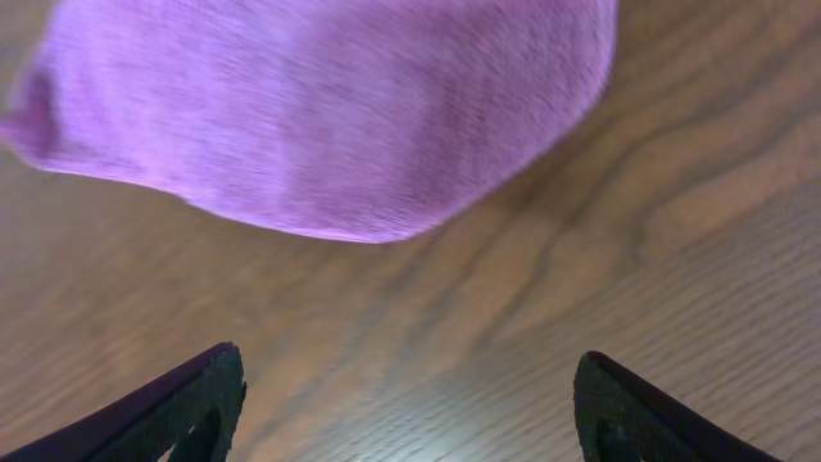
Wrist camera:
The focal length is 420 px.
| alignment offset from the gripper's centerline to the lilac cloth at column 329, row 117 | left by 3.2 centimeters / up by 4.2 centimeters |
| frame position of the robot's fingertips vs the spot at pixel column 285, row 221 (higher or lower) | lower |
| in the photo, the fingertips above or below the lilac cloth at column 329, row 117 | below |
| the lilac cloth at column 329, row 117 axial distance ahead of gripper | 9.9 centimeters |
